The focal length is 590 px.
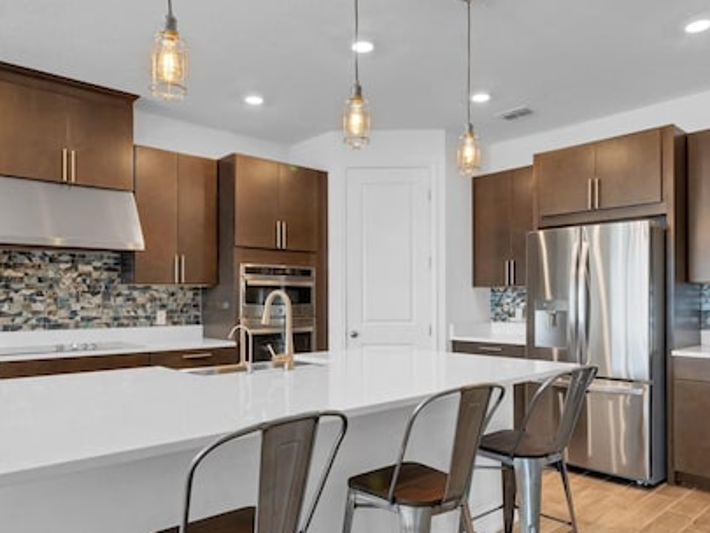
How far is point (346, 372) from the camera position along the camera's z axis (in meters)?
2.47

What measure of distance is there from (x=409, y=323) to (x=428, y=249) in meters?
0.66

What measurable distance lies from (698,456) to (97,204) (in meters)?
4.23

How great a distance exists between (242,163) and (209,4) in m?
1.73

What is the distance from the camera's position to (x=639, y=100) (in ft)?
14.3

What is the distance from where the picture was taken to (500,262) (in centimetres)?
511

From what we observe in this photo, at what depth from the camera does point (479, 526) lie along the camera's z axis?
9.41 feet

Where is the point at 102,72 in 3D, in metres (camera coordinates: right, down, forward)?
(-1.59, -1.22, 3.80)

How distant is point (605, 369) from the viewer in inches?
151

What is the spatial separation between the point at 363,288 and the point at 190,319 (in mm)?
1477

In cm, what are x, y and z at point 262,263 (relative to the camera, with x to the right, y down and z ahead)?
(-74, -1, 469)

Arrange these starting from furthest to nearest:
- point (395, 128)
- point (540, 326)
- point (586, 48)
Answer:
point (395, 128), point (540, 326), point (586, 48)

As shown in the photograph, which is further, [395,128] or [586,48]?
[395,128]

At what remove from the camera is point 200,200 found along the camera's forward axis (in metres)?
4.61

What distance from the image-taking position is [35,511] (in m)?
1.43

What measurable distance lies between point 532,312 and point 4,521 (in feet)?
12.0

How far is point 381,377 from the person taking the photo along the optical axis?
2.30 metres

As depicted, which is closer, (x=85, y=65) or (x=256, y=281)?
(x=85, y=65)

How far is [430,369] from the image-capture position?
2.59m

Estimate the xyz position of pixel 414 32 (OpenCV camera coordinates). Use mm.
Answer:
(327, -1273, 3283)

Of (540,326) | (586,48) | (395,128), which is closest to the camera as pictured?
(586,48)

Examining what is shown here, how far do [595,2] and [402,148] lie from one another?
7.63 ft

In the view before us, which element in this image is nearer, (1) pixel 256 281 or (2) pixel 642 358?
(2) pixel 642 358
